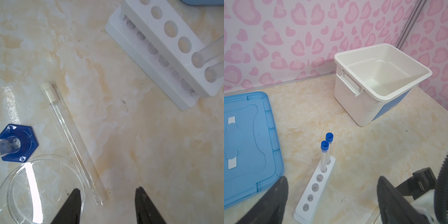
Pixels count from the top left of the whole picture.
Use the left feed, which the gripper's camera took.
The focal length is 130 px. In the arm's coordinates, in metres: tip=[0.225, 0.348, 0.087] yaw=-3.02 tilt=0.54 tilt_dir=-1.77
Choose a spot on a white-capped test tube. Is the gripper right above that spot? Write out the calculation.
White-capped test tube: pixel (70, 140)
Spot straight below the gripper: (94, 163)
Offset right in the image ≈ -0.031 m
Offset up in the image ≈ 0.028 m
Image right, in the arm's axes = (cos(yaw), sin(yaw)) = (cos(-3.02), sin(-3.02)) = (-0.993, -0.121)
Image up, in the arm's axes = (-sin(yaw), cos(yaw)) = (0.121, -0.993)
Move = offset right × image right + offset up × image up = -0.031 × (-0.993, -0.121) + 0.028 × (0.121, -0.993) = (0.034, -0.024) m
Target = tip + move = (0.225, 0.348) + (0.034, -0.024) = (0.259, 0.324) m
Length of the move = √(0.034² + (-0.024)²) = 0.042 m
Lined up (within 0.02 m)? 0.042 ≥ 0.02, so no
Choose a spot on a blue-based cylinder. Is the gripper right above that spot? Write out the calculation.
Blue-based cylinder: pixel (16, 143)
Spot straight below the gripper: (94, 163)
Offset right in the image ≈ -0.086 m
Offset up in the image ≈ 0.028 m
Image right, in the arm's axes = (cos(yaw), sin(yaw)) = (cos(-3.02), sin(-3.02)) = (-0.993, -0.121)
Image up, in the arm's axes = (-sin(yaw), cos(yaw)) = (0.121, -0.993)
Move = offset right × image right + offset up × image up = -0.086 × (-0.993, -0.121) + 0.028 × (0.121, -0.993) = (0.089, -0.017) m
Target = tip + move = (0.225, 0.348) + (0.089, -0.017) = (0.314, 0.331) m
Length of the move = √(0.089² + (-0.017)²) = 0.091 m
Lined up (within 0.02 m)? 0.091 ≥ 0.02, so no
